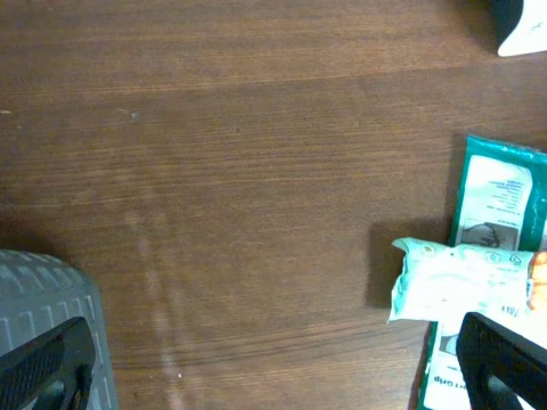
how far away is pixel <101, 210> from the camera in this shot
Answer in centimeters. A rough figure will do.
36 cm

i need the depth for pixel <262, 262>
Answer in centimeters. A rough figure will do.
36 cm

Give me the range from the camera to pixel <365, 183>. Answer in centimeters. A rough figure will do.
37 cm

Pixel <25, 132> vs pixel <14, 390>, which is nearer the lens?
pixel <14, 390>

